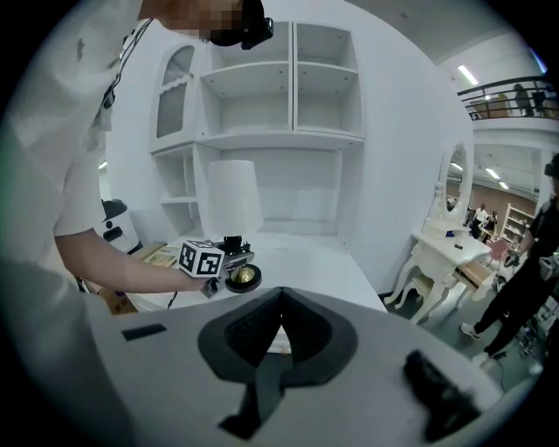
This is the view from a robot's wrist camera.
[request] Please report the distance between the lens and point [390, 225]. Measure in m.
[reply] 0.815 m.
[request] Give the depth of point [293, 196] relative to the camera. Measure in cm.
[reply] 76.3 cm.
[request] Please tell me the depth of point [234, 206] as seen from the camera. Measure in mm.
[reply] 293 mm.
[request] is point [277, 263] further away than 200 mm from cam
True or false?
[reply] True.
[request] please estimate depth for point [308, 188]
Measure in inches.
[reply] 29.1 in.
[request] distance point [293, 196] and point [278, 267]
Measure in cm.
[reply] 42.4 cm.
